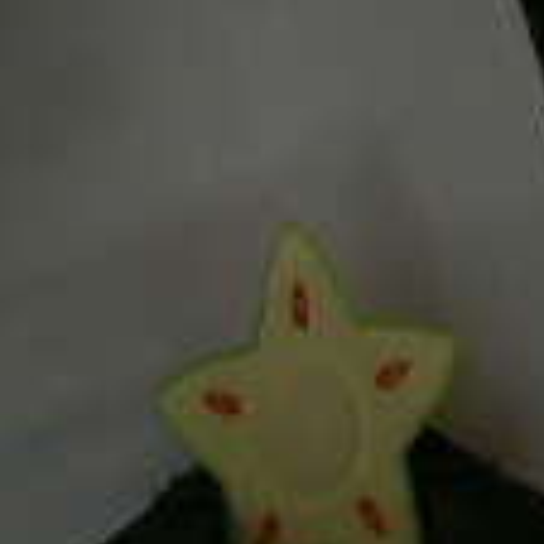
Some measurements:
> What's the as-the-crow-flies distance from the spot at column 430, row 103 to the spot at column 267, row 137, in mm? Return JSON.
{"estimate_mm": 37}
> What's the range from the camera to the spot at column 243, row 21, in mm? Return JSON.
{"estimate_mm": 177}
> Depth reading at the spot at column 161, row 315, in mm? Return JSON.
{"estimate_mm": 174}
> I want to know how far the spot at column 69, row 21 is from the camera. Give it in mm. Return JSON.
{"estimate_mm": 182}
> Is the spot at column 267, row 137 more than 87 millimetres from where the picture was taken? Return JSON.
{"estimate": true}
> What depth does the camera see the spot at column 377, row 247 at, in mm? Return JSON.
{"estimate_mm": 168}
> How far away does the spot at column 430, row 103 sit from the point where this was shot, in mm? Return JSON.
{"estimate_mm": 170}
